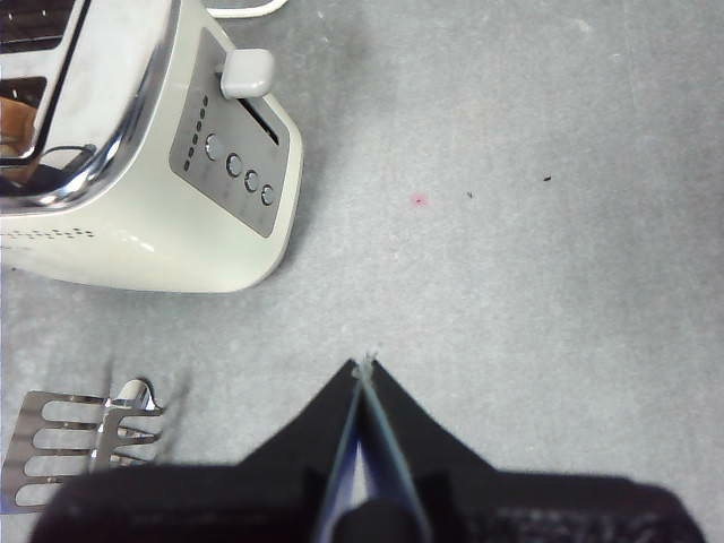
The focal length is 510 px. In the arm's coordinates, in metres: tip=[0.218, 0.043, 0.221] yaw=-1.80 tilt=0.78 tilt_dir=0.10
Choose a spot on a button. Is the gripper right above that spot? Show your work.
Button: at (234, 166)
Spot straight below the gripper: (466, 421)
Error right in the image ~ -0.112 m
Error up in the image ~ 0.135 m
Image right, in the arm's axes = (cos(yaw), sin(yaw)) = (cos(-1.80), sin(-1.80)) = (-0.227, -0.974)
Image up, in the arm's axes = (-sin(yaw), cos(yaw)) = (0.974, -0.227)
Move = error right * image right + error up * image up = -0.112 * (-0.227, -0.974) + 0.135 * (0.974, -0.227) = (0.157, 0.078) m
Target = tip + move = (0.218, 0.043) + (0.157, 0.078) = (0.375, 0.121) m
Length of the move = sqrt(0.157**2 + 0.078**2) = 0.175 m
Lined up (within 0.02 m)? 0.175 >= 0.02, so no
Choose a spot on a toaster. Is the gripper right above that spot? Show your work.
Toaster: at (152, 149)
Spot straight below the gripper: (466, 421)
Error right in the image ~ -0.116 m
Error up in the image ~ 0.111 m
Image right, in the arm's axes = (cos(yaw), sin(yaw)) = (cos(-1.80), sin(-1.80)) = (-0.227, -0.974)
Image up, in the arm's axes = (-sin(yaw), cos(yaw)) = (0.974, -0.227)
Move = error right * image right + error up * image up = -0.116 * (-0.227, -0.974) + 0.111 * (0.974, -0.227) = (0.134, 0.088) m
Target = tip + move = (0.218, 0.043) + (0.134, 0.088) = (0.352, 0.131) m
Length of the move = sqrt(0.134**2 + 0.088**2) = 0.160 m
Lined up (within 0.02 m)? 0.160 >= 0.02, so no
